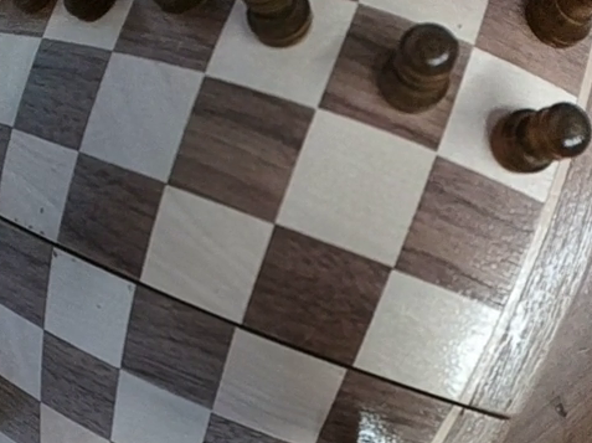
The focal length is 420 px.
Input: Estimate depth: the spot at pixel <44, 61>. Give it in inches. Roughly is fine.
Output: ~4 in
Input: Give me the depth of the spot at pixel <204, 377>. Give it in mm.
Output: ~108 mm
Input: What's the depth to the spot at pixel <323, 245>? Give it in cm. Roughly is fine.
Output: ~10 cm
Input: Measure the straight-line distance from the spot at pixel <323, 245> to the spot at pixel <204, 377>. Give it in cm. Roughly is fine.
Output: ~5 cm
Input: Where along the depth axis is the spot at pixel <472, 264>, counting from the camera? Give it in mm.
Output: ~95 mm
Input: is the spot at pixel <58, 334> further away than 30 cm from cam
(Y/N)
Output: N
